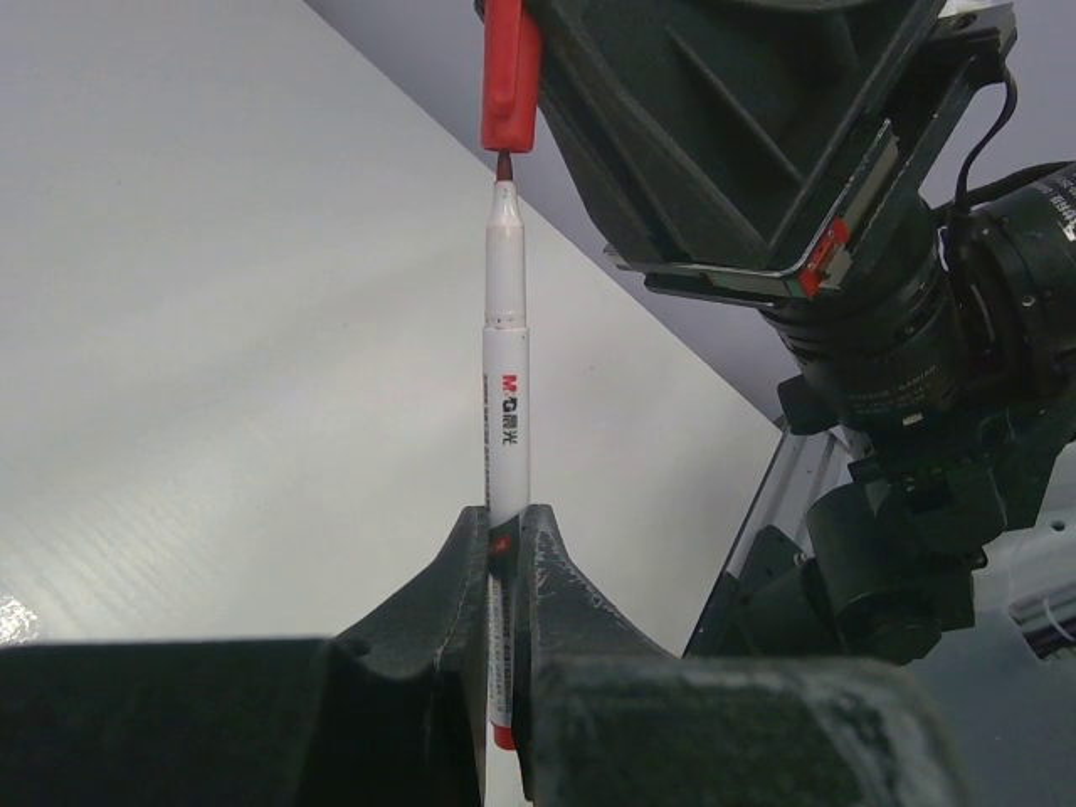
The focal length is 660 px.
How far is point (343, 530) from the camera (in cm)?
33.8
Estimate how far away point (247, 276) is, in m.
0.411
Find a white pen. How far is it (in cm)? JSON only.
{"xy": [506, 337], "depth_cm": 13.7}
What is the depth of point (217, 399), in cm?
34.8
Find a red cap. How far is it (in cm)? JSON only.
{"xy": [513, 37], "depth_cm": 12.6}
